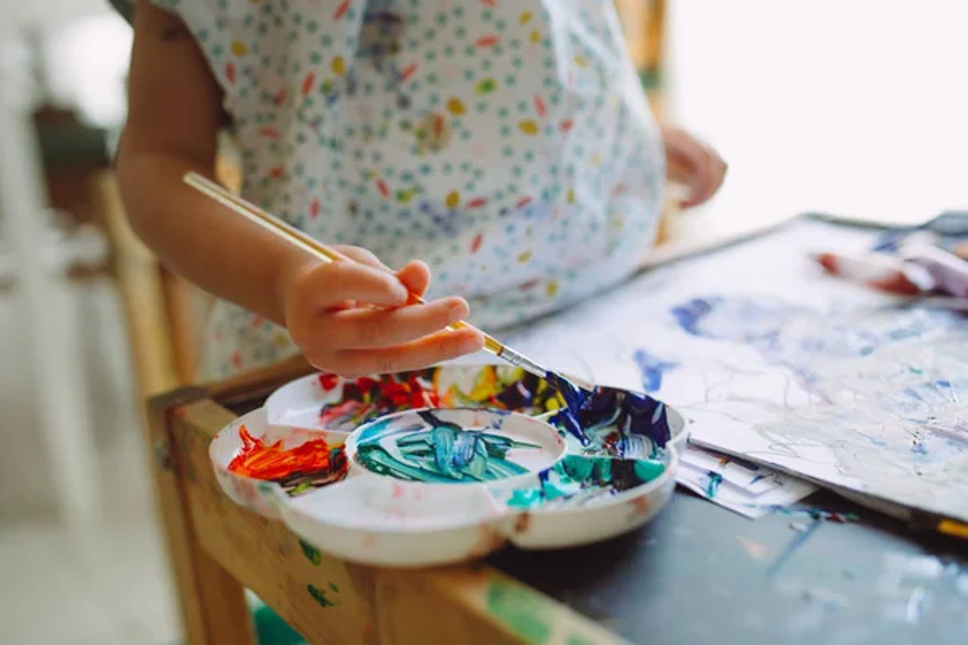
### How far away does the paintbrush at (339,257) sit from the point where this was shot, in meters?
I'd estimate 0.543 meters.

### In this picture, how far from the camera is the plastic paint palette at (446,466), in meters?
0.505 meters from the camera.

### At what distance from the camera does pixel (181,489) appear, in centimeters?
It's about 61.0 centimeters away.

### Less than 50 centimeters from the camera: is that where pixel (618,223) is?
no

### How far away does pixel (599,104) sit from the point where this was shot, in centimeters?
I'd estimate 71.4 centimeters.

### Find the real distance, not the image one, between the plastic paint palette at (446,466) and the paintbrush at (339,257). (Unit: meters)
~0.096 meters

